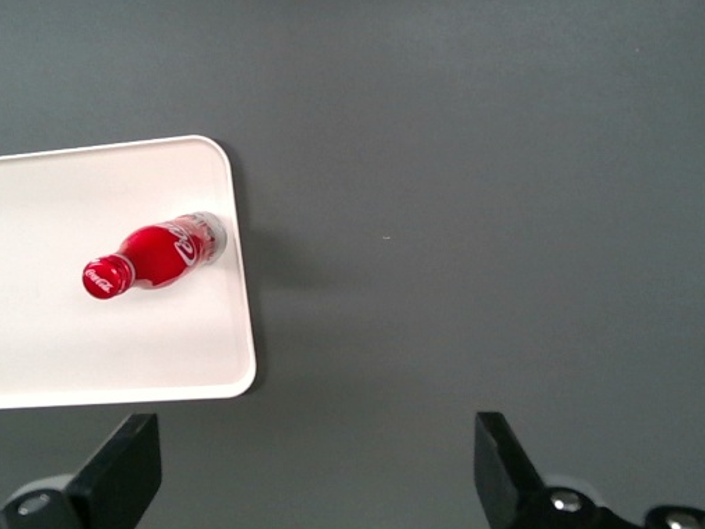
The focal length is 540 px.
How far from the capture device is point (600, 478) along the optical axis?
55.7cm

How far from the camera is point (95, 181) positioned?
53.0 cm

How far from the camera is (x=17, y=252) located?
0.55m

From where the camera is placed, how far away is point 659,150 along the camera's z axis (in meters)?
0.49

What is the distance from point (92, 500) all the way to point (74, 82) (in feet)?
1.69

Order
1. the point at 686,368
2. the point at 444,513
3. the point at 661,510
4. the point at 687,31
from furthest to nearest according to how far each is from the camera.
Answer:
the point at 444,513
the point at 686,368
the point at 687,31
the point at 661,510

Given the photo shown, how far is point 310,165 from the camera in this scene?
51.5 cm

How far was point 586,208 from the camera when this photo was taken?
0.51 metres

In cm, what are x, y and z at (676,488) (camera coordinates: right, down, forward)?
(32.9, 22.7, 55.4)

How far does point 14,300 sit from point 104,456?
536 mm

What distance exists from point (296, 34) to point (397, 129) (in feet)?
0.43

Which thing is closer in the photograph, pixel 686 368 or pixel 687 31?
pixel 687 31

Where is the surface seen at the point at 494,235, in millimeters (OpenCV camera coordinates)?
(137, -29, 517)

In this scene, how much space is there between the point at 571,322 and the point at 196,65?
442 mm

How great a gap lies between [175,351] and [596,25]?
51.7 cm

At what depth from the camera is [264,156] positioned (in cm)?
51.6

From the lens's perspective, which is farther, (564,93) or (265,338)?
(265,338)

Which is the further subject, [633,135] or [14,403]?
[14,403]

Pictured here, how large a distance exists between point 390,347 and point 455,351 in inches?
2.57

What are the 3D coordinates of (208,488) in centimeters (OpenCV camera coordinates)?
(-15.6, 24.2, 58.8)

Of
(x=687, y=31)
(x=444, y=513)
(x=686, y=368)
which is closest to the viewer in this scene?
(x=687, y=31)

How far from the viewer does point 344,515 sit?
1.916 ft

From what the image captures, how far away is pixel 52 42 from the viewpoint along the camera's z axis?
0.51 m
